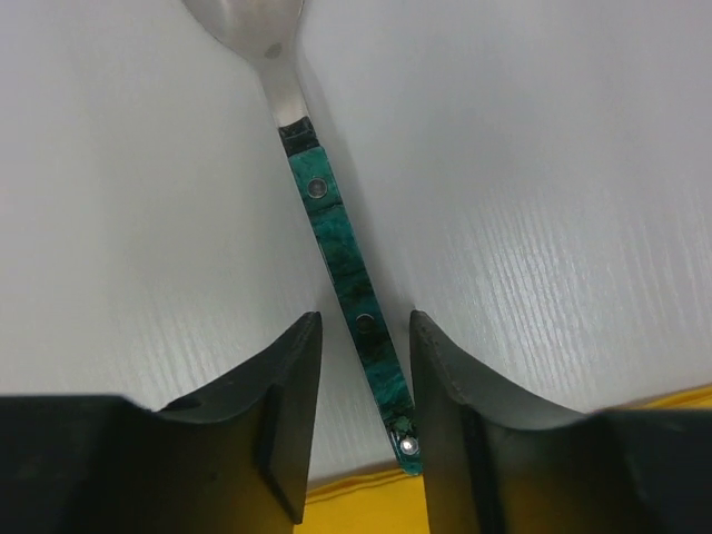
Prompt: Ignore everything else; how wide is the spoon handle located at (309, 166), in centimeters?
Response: 1.2cm

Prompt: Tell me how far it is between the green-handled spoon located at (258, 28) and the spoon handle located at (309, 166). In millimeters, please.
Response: 47mm

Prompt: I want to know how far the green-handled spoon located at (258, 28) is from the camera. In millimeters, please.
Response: 135mm

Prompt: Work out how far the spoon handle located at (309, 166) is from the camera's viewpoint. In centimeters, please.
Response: 13.5cm

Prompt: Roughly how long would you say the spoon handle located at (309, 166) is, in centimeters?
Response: 12.3cm

